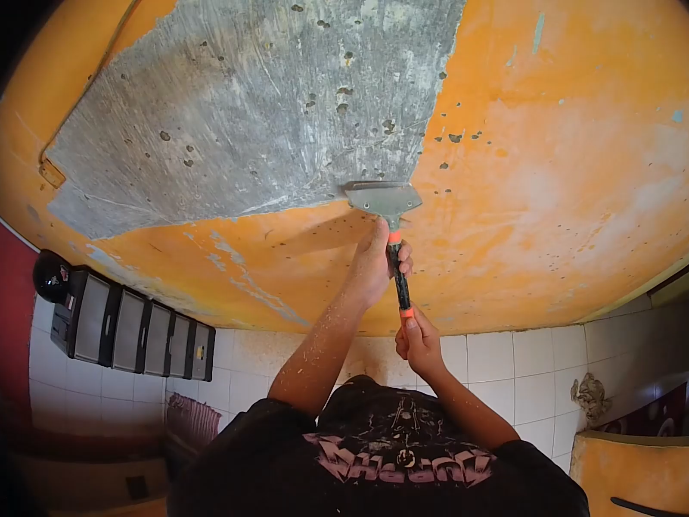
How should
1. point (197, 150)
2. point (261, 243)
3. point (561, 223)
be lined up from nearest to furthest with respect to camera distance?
point (197, 150) → point (561, 223) → point (261, 243)

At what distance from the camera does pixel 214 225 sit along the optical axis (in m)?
0.489

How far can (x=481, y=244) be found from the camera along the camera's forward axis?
1.636ft

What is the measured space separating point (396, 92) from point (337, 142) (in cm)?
9.8

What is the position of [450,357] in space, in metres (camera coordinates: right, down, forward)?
(0.592, 0.565, 1.344)

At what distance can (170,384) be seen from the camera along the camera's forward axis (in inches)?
64.39

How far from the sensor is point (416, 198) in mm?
359

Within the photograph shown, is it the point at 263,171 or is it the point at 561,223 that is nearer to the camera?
the point at 263,171

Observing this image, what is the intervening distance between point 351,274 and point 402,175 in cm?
15.6

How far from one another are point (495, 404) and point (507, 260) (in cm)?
110.6

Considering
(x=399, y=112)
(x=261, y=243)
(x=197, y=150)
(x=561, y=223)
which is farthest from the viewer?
(x=261, y=243)

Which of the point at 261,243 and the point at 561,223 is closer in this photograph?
the point at 561,223

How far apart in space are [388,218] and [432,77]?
20.4cm

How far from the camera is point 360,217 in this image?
0.450m

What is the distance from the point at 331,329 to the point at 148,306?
1.307 m

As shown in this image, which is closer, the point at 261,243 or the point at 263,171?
the point at 263,171

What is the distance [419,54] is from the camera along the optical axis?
181 mm

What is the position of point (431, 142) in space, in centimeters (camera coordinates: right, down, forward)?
(10.0, -13.9, 28.2)

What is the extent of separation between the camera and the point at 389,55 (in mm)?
188

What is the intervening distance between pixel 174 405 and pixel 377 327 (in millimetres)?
1712

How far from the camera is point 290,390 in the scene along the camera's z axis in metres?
0.365

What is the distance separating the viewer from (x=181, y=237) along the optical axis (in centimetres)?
53.8

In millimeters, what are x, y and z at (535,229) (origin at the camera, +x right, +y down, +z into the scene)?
(371, -62, 418)
